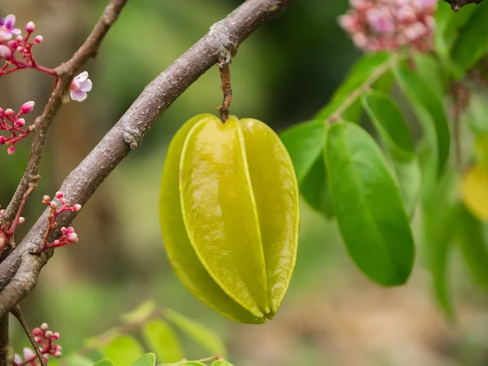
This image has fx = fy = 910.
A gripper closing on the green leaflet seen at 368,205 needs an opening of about 3.1 cm.
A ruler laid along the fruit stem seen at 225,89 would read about 2.5 cm.
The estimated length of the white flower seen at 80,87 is 1.2 cm.
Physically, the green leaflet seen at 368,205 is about 8.2 cm in length.
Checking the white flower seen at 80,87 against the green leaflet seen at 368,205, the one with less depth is the white flower.
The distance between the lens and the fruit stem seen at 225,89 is 37.5 cm.
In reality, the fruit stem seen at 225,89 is 0.4 cm wide.
